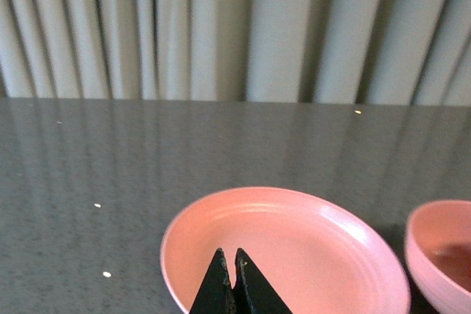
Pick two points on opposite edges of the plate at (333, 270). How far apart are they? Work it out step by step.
Real size ≈ 19.4 cm
Edge pixels: (167, 228), (408, 307)
Size in the image = √((408 - 167)² + (307 - 228)²) = 254 px
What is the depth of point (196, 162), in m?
0.494
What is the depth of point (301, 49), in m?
0.636
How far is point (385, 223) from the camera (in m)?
0.383
